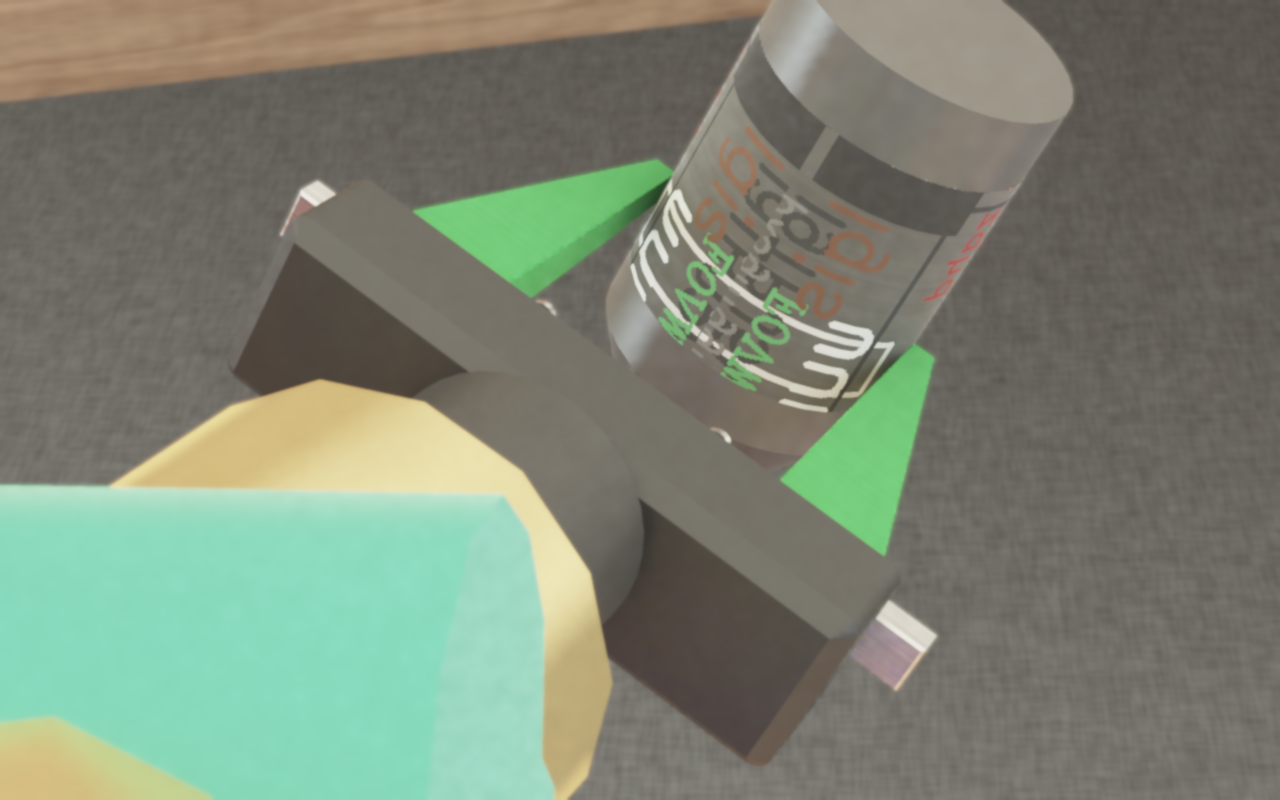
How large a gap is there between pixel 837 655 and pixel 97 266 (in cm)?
252.1

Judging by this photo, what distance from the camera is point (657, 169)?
1.533 feet

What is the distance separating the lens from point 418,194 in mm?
2893

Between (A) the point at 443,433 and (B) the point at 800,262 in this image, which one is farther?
(B) the point at 800,262

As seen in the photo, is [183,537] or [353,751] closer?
[353,751]

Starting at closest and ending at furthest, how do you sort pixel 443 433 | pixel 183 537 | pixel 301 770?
pixel 301 770
pixel 183 537
pixel 443 433

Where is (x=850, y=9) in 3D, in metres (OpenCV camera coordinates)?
(0.035, -0.066, 0.427)

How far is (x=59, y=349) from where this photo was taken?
8.764 feet

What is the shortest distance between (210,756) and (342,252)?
14.6 cm

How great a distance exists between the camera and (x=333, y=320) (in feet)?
1.252

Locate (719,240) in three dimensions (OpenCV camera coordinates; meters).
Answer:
(0.014, -0.028, 0.443)

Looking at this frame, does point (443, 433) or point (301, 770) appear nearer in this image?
point (301, 770)

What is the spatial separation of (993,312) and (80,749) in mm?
2431

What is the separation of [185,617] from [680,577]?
128mm

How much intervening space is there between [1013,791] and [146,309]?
114.3 centimetres

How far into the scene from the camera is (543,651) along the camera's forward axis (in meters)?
0.315

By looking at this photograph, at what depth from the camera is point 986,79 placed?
430mm

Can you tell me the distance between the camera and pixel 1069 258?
106.69 inches

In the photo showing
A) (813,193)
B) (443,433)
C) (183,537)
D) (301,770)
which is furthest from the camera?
(813,193)

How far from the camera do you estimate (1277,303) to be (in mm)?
2619

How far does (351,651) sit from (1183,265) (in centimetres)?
251.7

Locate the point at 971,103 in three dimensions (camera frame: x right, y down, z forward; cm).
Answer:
(5.5, -4.9, 42.0)

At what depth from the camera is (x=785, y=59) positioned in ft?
1.407
